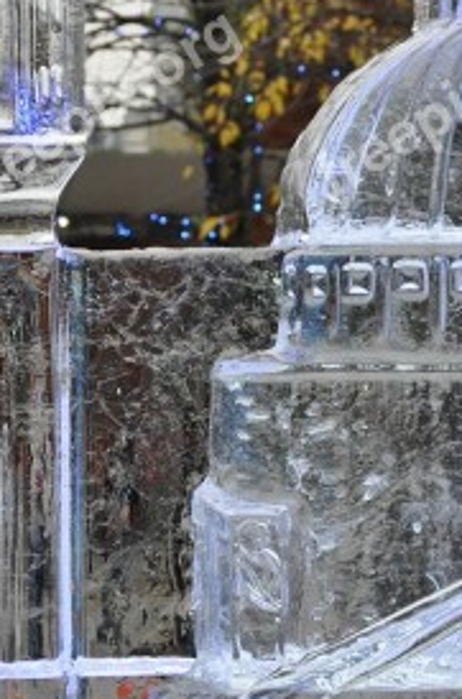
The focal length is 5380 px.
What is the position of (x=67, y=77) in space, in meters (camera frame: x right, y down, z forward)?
(-0.23, -0.38, 7.51)

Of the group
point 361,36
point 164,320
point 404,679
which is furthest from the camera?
point 361,36

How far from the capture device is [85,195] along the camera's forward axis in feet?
119

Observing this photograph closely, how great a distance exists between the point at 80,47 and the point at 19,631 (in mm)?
824

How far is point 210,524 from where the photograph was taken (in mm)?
6807

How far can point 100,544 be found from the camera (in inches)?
301

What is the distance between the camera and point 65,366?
760 centimetres

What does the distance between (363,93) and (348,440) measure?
52 cm

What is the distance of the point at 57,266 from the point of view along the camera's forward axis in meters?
7.58

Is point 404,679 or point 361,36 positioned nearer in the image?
point 404,679

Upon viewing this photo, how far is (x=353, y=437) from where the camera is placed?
676 cm

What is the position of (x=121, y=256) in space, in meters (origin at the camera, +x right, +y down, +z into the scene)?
(-0.16, -0.13, 7.64)

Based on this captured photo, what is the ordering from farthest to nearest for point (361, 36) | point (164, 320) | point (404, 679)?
point (361, 36)
point (164, 320)
point (404, 679)

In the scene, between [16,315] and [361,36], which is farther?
[361,36]

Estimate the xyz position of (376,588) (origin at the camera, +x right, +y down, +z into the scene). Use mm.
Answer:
(181, 297, 6711)

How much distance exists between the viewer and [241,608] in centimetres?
671

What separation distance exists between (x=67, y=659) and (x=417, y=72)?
1128mm

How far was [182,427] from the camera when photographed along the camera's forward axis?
7698 millimetres

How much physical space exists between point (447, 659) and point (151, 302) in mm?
1329

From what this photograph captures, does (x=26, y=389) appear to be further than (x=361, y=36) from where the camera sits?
No

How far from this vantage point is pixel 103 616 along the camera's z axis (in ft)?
25.2

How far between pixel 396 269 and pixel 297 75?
1379cm

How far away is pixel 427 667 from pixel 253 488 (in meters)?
0.43
